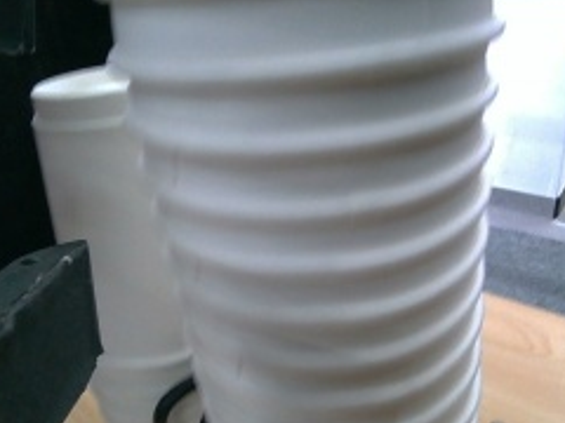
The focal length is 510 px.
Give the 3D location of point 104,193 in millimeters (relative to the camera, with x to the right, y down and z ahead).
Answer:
(-64, -6, 185)

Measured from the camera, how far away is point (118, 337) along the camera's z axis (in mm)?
205

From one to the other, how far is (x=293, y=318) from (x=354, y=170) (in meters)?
0.035

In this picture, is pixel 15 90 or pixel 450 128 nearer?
pixel 450 128

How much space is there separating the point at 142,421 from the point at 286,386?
0.130 metres

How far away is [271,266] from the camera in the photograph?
10.4 cm

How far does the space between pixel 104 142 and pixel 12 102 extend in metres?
1.138

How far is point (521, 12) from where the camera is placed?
149.5 centimetres

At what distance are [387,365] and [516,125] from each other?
1.699 m

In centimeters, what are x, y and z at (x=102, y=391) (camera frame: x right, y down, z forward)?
(-7.9, 8.0, 22.4)

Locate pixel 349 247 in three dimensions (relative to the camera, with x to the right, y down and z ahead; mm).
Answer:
(13, 7, 101)

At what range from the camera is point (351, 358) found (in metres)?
0.112

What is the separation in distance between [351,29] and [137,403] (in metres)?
0.187

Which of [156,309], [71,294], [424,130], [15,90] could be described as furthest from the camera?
[15,90]

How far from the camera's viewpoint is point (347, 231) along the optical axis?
0.099m

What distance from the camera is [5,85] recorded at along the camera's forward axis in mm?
1138

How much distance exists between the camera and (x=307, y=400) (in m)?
0.119

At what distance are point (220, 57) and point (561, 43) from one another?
5.480 ft

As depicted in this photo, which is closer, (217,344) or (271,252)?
(271,252)

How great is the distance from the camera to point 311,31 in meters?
0.085

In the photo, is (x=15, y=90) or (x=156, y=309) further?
(x=15, y=90)

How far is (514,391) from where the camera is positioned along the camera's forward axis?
335mm

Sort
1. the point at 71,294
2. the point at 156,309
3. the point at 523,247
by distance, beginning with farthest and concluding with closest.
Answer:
the point at 523,247 > the point at 156,309 > the point at 71,294
